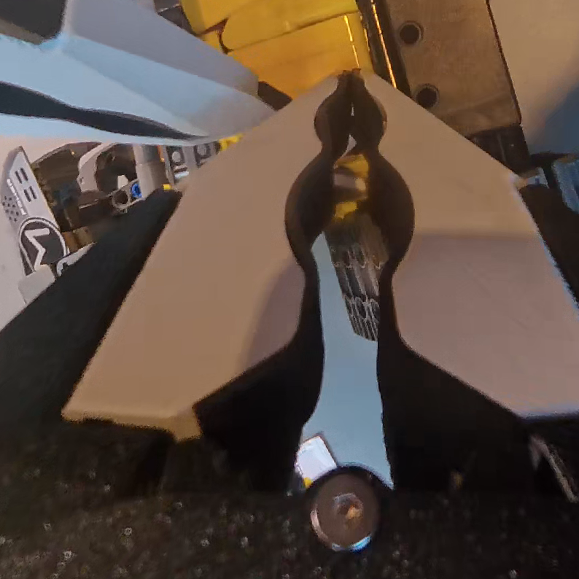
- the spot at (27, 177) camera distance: 196 mm
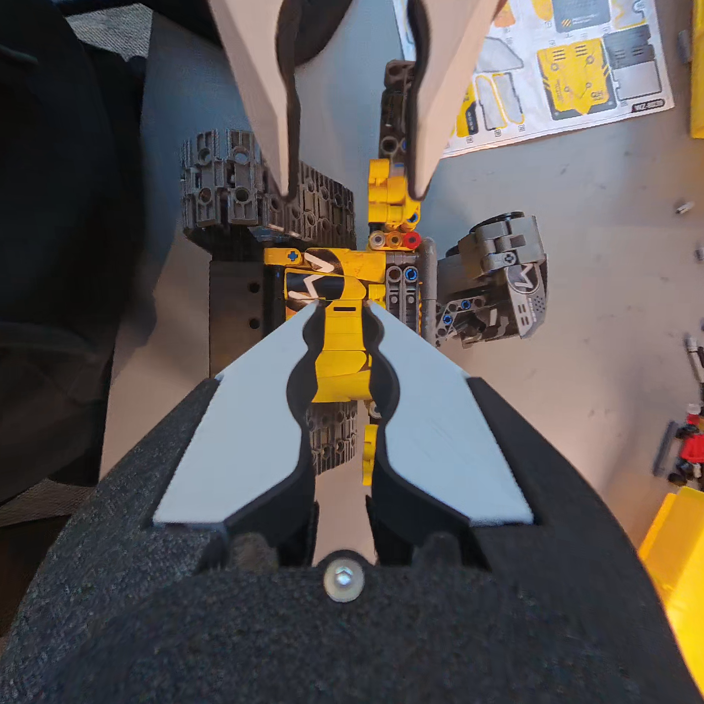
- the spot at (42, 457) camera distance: 246 mm
